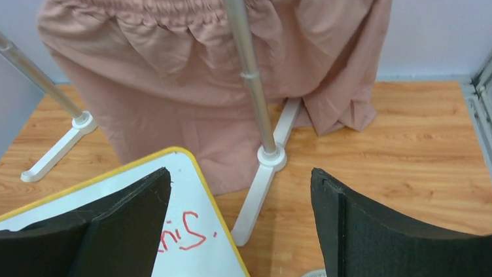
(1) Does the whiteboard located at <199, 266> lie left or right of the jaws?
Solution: The answer is left.
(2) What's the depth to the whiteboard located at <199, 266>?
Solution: Estimated at 39.3 centimeters.
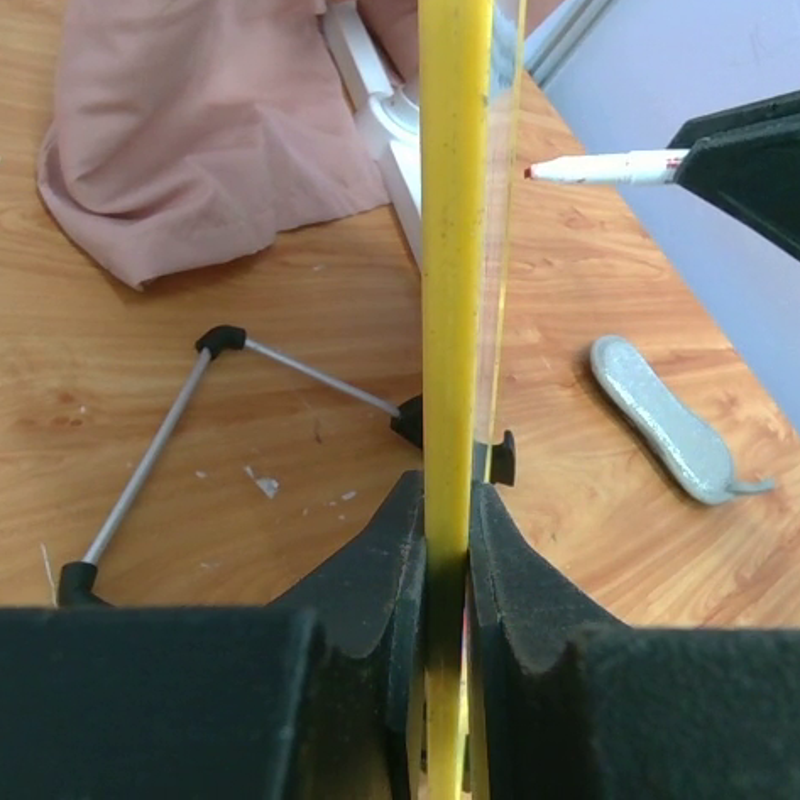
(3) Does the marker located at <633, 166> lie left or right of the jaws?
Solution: The answer is right.
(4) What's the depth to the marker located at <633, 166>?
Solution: Estimated at 21.0 centimeters.
